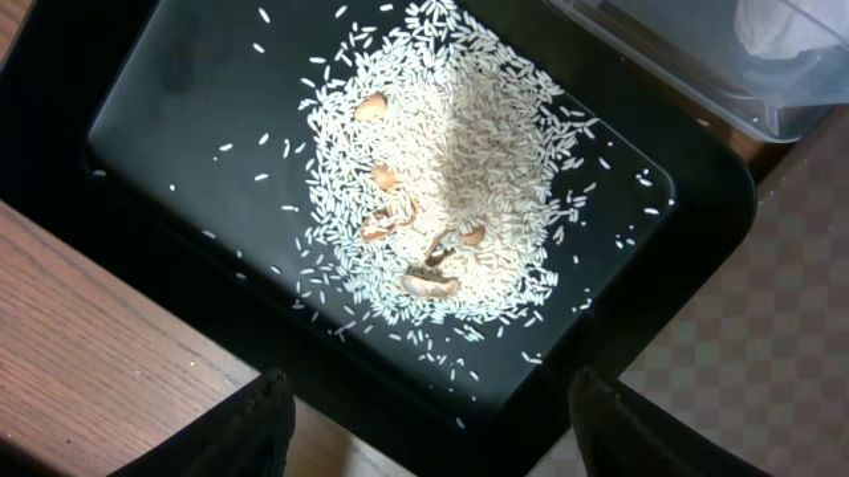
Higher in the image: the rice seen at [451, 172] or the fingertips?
the rice seen at [451, 172]
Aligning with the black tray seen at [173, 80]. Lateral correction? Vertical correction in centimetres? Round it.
left by 12cm, up by 5cm
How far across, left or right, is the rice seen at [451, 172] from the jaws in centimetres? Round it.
right by 1cm
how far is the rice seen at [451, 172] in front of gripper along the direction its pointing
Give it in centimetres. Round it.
12cm
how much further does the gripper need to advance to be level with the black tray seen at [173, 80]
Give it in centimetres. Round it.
14cm
